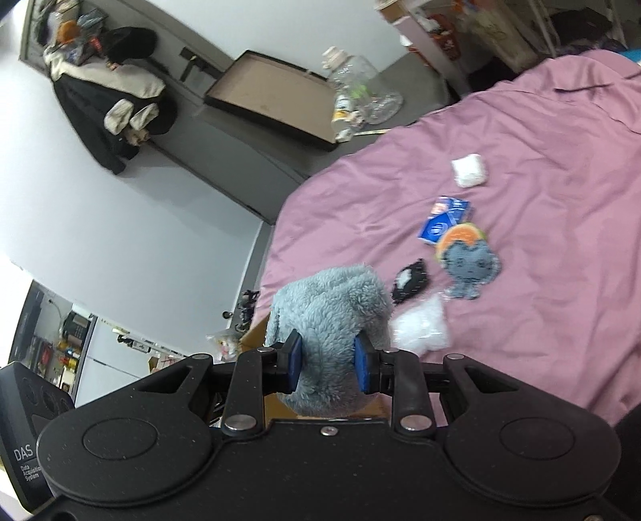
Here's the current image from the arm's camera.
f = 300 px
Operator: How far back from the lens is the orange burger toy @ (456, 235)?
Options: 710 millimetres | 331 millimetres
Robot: 331 millimetres
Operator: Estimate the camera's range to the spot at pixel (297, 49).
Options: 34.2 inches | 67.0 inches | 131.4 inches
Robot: 34.2 inches
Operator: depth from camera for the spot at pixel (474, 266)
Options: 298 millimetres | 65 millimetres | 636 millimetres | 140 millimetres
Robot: 298 millimetres
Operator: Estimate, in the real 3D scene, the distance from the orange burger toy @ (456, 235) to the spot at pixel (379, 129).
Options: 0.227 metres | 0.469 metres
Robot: 0.469 metres
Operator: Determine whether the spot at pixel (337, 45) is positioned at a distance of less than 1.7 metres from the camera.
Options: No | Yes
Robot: Yes
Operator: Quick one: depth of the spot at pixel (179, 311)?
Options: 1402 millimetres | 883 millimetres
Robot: 1402 millimetres
